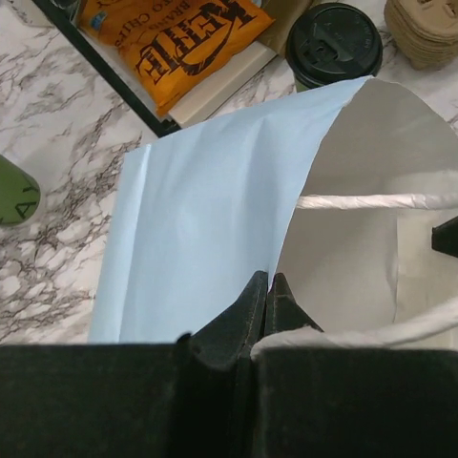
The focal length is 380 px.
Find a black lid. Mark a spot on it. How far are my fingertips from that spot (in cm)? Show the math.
Where the fingertips would meet: at (269, 280), depth ≈ 14.9 cm
Black lid: at (333, 43), depth ≈ 33.5 cm
Forward = object depth − fingertip depth = 33.5 − 14.9 = 18.6 cm
Right of the fingertips ≈ 4.9 cm
Down from the fingertips ≈ -19.0 cm
Distance = √(forward² + right² + down²) = √(18.6² + 4.9² + (-19.0)²) = 27.0 cm
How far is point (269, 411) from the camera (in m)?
0.031
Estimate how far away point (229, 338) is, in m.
0.083
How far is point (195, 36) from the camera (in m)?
0.404
